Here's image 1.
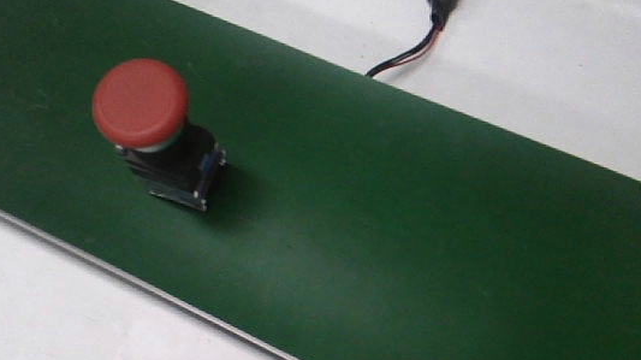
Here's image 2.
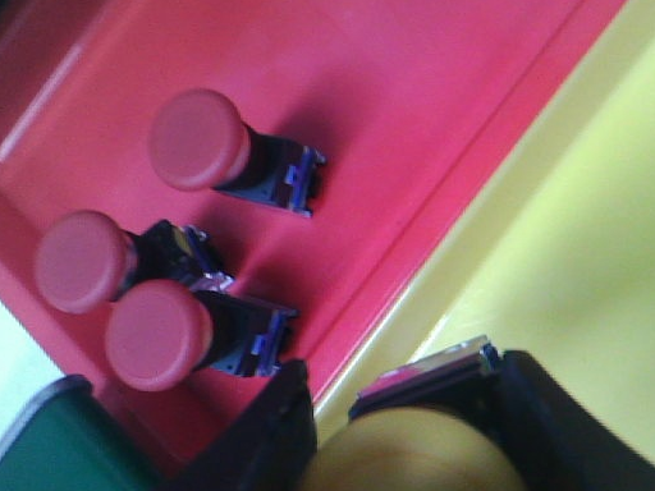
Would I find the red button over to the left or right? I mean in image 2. left
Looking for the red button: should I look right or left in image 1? left
